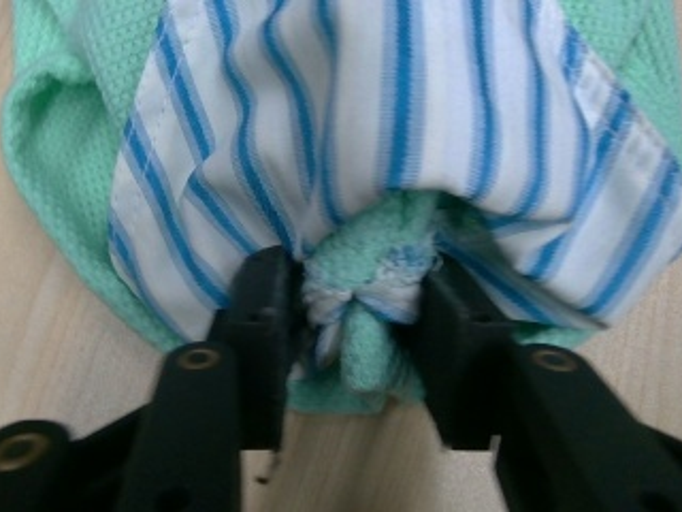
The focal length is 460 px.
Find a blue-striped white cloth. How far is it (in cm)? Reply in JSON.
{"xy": [318, 103], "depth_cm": 7.6}
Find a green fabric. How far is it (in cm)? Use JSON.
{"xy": [82, 37], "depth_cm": 10.1}
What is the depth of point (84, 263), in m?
0.113
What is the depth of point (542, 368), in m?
0.064
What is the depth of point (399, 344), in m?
0.090
